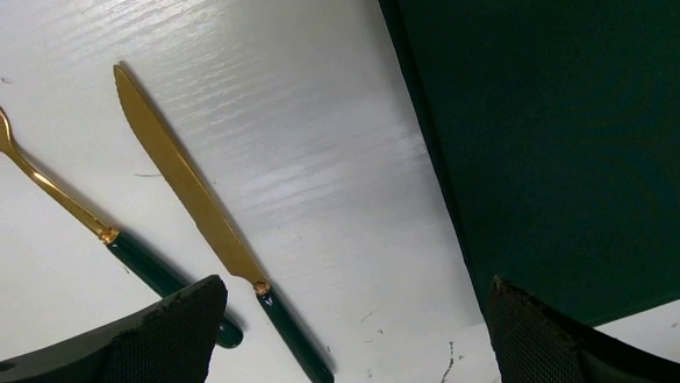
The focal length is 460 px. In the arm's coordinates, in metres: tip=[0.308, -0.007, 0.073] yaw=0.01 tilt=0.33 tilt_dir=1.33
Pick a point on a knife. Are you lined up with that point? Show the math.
Knife: pixel (148, 123)
Going straight down, the gripper lands at: (347, 193)
Gap right in the image ≈ -0.076 m
Gap up in the image ≈ 0.035 m
Image right, in the arm's axes = (cos(yaw), sin(yaw)) = (cos(0.01), sin(0.01)) = (1.000, 0.010)
Image up, in the arm's axes = (-sin(yaw), cos(yaw)) = (-0.010, 1.000)
Move = gap right * image right + gap up * image up = -0.076 * (1.000, 0.010) + 0.035 * (-0.010, 1.000) = (-0.076, 0.034) m
Goal = tip + move = (0.308, -0.007) + (-0.076, 0.034) = (0.232, 0.027) m
Distance to move = sqrt((-0.076)^2 + 0.034^2) = 0.083 m
Lined up (within 0.02 m)? 0.083 >= 0.02, so no
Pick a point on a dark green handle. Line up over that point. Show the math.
Dark green handle: pixel (310, 361)
Going straight down, the gripper lands at: (347, 193)
Gap right in the image ≈ -0.023 m
Gap up in the image ≈ -0.102 m
Image right, in the arm's axes = (cos(yaw), sin(yaw)) = (cos(0.01), sin(0.01)) = (1.000, 0.010)
Image up, in the arm's axes = (-sin(yaw), cos(yaw)) = (-0.010, 1.000)
Move = gap right * image right + gap up * image up = -0.023 * (1.000, 0.010) + (-0.102) * (-0.010, 1.000) = (-0.022, -0.102) m
Goal = tip + move = (0.308, -0.007) + (-0.022, -0.102) = (0.286, -0.109) m
Distance to move = sqrt((-0.022)^2 + (-0.102)^2) = 0.104 m
Lined up before the move (within 0.02 m)? 0.104 >= 0.02, so no
